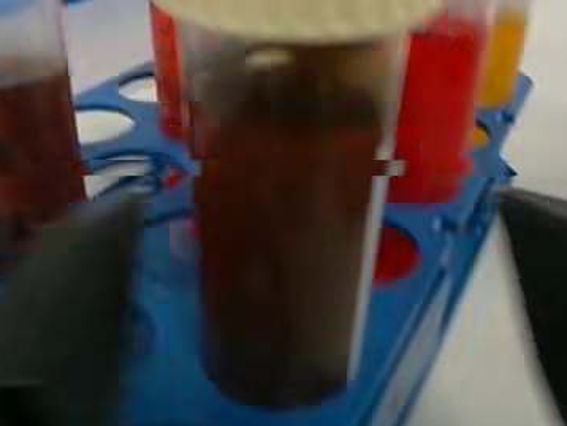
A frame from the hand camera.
More than 59 millimetres between the camera and pixel (x=380, y=121)? True or false?
true
closest to cam between pixel (x=456, y=35) and pixel (x=252, y=315)?
pixel (x=252, y=315)
How far back from the lens is pixel (x=377, y=117) (mm)? Digits only.
83
